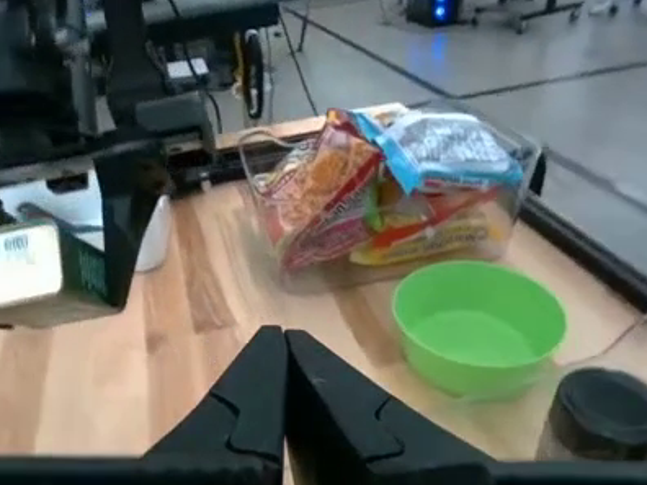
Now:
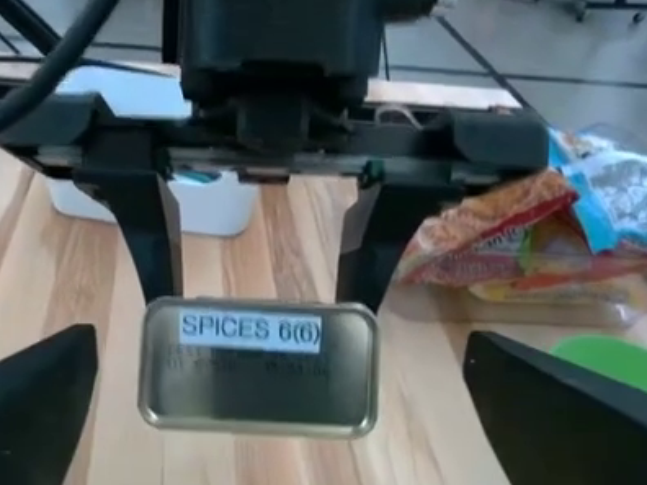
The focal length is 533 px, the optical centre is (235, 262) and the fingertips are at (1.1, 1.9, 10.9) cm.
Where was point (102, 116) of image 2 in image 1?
out of view
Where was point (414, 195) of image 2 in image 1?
[118, 162]
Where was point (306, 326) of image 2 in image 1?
[19, 239]
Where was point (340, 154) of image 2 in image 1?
[86, 153]
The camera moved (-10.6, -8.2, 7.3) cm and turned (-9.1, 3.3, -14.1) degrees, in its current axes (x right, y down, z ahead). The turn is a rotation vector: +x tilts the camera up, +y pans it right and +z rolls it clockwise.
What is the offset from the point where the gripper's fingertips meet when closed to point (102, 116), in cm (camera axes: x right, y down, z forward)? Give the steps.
In image 1: out of view, so can't triangulate
Estimated depth ≈ 17.6 cm
Right of the camera = (x - centre x) * depth / focal length = (102 - 235) * 17.6 / 533 = -4.4 cm
Down from the camera = (y - centre y) * depth / focal length = (116 - 262) * 17.6 / 533 = -4.8 cm
Offset = (right, down, depth) - fingertips = (-4.4, -4.8, 17.6) - (1.1, 1.9, 10.9) = (-5.5, -6.7, 6.7) cm
Would the fingertips close on that exact spot? no
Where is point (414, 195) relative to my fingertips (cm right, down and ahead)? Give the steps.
In image 1: (118, 162)
Lens distortion: small
Corrected for the turn = (118, 162) rotated by (9.1, -3.3, 14.1) degrees = (120, 38)
Shift in x = 120 - 414 = -294 px
Pixels from centre = 120 - 235 = -115 px
Depth = (focal length * move right - pixels from centre * move ahead) / shift = (533 * (-10.6) - (-115) * 7.3) / (-294) = (-5649.8 - (-839.5)) / (-294) = -4810.3 / (-294) = 16.4 cm
Right of the camera = (x - centre x) * depth / focal length = (414 - 235) * 16.4 / 533 = 5.5 cm
Down from the camera = (y - centre y) * depth / focal length = (195 - 262) * 16.4 / 533 = -2.1 cm
Offset = (right, down, depth) - fingertips = (5.5, -2.1, 16.4) - (1.1, 1.9, 10.9) = (4.4, -4.0, 5.5) cm
Would the fingertips close on that exact spot? no
